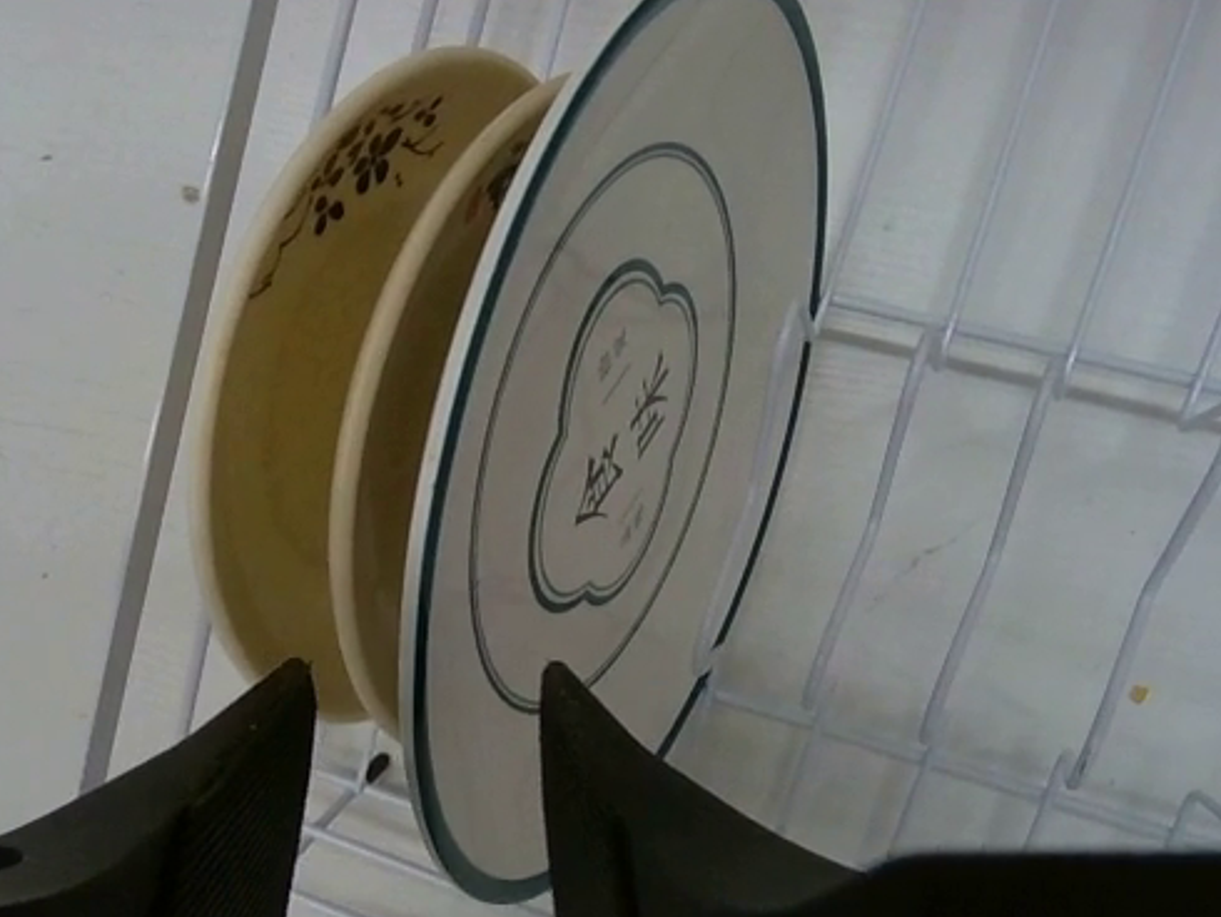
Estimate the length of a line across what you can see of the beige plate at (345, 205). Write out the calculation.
Real span ≈ 12.0 cm
Opposite edges: (244, 672), (412, 55)
Span in pixels = √((412 - 244)² + (672 - 55)²) = 639 px
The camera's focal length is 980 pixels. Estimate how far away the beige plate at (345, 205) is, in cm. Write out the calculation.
Distance from the camera = focal length · real span / span in pixels = 980 · 12.0 / 639 = 18.4 cm
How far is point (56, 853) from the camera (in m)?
0.076
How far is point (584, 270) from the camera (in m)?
0.162
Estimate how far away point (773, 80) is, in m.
0.188
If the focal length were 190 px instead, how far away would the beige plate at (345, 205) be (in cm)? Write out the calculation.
Distance from the camera = focal length · real span / span in pixels = 190 · 12.0 / 639 = 3.6 cm
